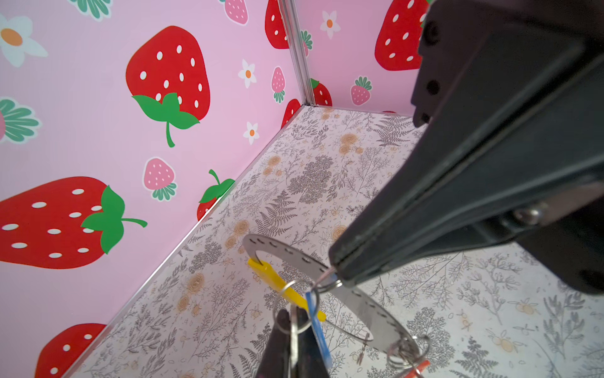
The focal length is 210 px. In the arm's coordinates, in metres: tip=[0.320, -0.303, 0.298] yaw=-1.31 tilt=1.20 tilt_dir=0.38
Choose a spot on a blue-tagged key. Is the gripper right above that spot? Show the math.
Blue-tagged key: pixel (317, 327)
Going straight down, the gripper lands at: (353, 371)
Error right in the picture: about 0.013 m, after correcting for the viewing angle (in raw pixels, the point is left of the landing spot)
Error up in the picture: about -0.006 m, after correcting for the viewing angle (in raw pixels, the point is above the landing spot)
Picture right, in the arm's axes = (cos(yaw), sin(yaw)) = (cos(-1.31), sin(-1.31)) = (0.258, -0.966)
Picture up, in the arm's axes = (-sin(yaw), cos(yaw)) = (0.966, 0.258)
Move = error right * picture right + error up * picture up = 0.013 * (0.258, -0.966) + (-0.006) * (0.966, 0.258) = (-0.002, -0.014) m
Target = tip + move = (0.320, -0.303) + (-0.002, -0.014) = (0.318, -0.317) m
Length of the move = sqrt((-0.002)^2 + (-0.014)^2) = 0.014 m
Lined up (within 0.02 m)? 0.014 < 0.02, so yes
